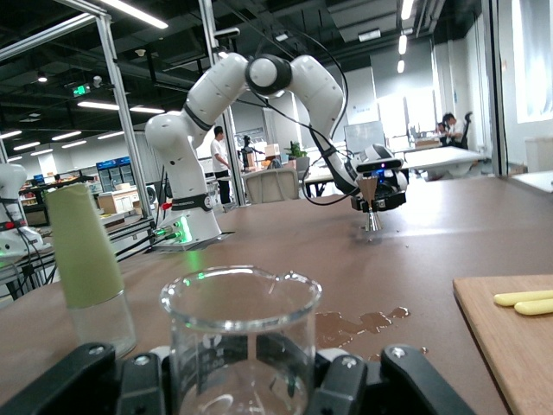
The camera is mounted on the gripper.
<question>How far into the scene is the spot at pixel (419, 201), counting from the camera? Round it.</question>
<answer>111 centimetres, roughly.</answer>
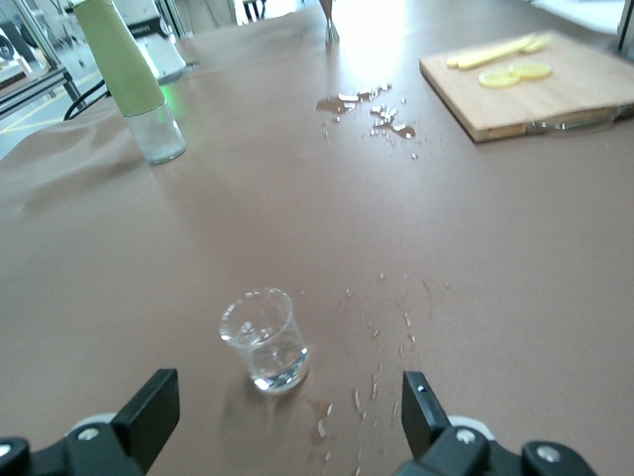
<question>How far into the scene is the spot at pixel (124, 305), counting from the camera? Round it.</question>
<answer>37 centimetres, roughly.</answer>
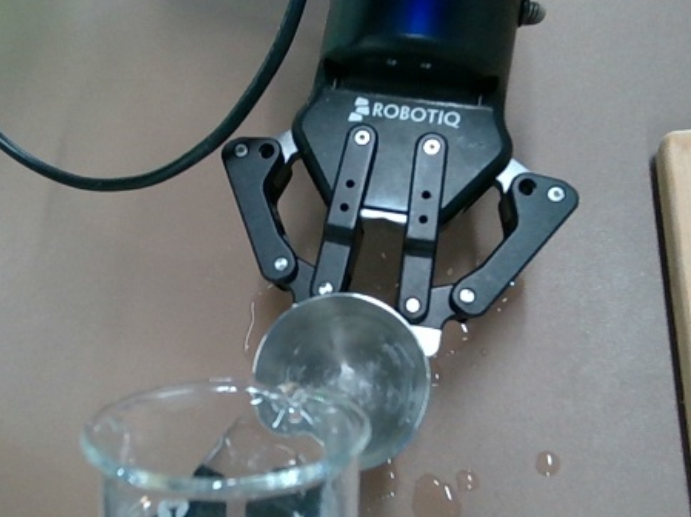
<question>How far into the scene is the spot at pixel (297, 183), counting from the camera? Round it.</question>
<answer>34 centimetres, roughly.</answer>
